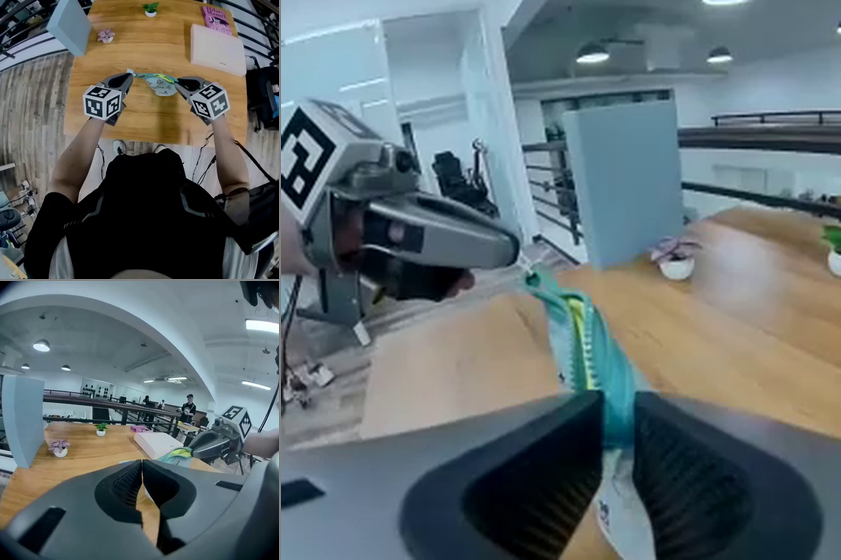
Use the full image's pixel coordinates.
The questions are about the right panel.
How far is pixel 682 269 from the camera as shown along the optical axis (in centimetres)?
53.5

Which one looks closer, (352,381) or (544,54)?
(352,381)

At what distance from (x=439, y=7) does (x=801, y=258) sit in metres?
3.269

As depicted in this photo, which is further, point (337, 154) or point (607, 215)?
point (607, 215)

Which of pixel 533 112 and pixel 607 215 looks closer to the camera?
pixel 607 215

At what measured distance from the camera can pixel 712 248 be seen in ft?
2.096

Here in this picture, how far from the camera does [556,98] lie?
4.982m

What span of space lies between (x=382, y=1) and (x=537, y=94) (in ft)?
10.359

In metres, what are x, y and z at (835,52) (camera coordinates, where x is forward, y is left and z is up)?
(3.260, -4.452, 3.728)

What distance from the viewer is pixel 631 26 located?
4.227 metres

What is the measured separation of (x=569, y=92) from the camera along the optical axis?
16.181 feet

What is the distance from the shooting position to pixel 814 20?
9.958 ft

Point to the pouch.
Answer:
[584, 359]

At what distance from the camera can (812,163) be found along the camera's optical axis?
419.4 cm

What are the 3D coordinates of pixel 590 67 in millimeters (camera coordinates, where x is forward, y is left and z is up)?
(4553, -376, 3468)

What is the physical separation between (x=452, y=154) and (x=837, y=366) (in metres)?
5.343

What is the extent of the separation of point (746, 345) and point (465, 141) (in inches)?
207.51

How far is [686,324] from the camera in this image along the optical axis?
448mm
